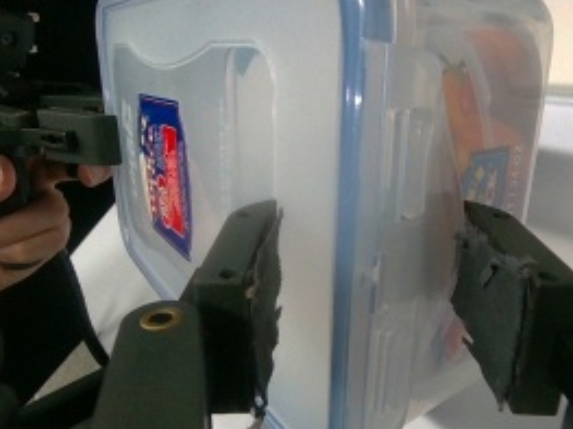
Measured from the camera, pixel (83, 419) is 6.6 cm away.
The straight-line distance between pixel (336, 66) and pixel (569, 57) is 23.7 cm.
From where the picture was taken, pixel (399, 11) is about 7.7 cm away.
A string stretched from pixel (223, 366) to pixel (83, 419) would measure 2.0 cm.
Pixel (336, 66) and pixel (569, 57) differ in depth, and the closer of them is pixel (336, 66).
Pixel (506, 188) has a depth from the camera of 13.6 cm.
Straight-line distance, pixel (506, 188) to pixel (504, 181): 0.4 cm.
